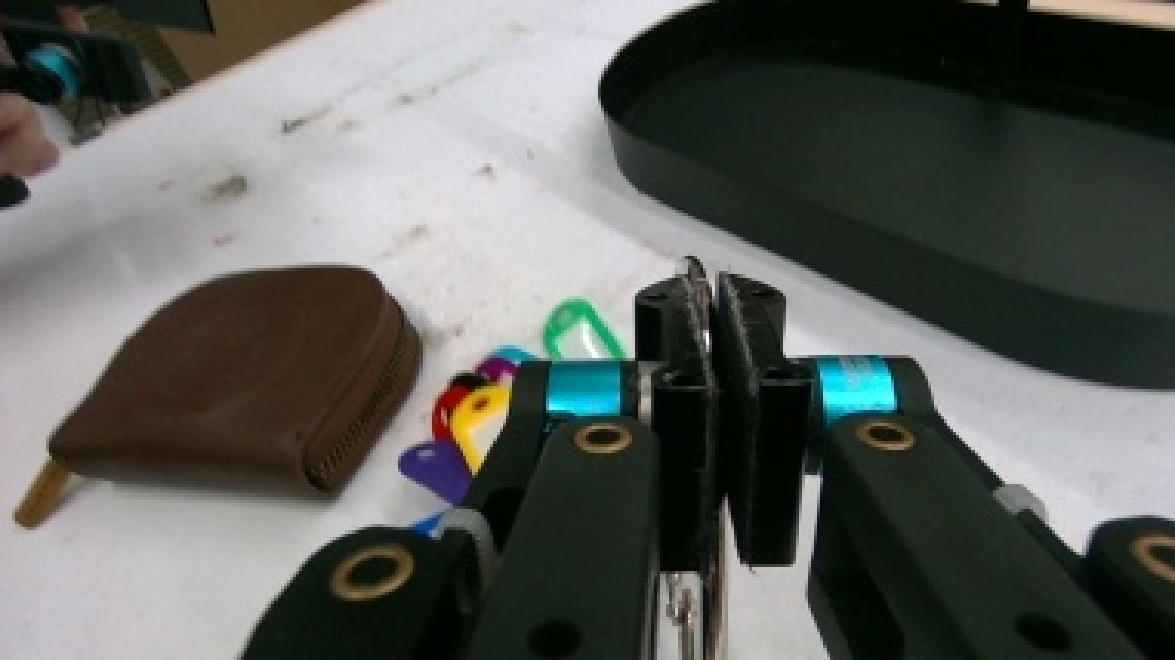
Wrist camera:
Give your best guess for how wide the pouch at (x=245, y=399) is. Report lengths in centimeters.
That'd be about 10.7 centimeters.
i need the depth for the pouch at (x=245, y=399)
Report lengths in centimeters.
Estimated at 20.8 centimeters.
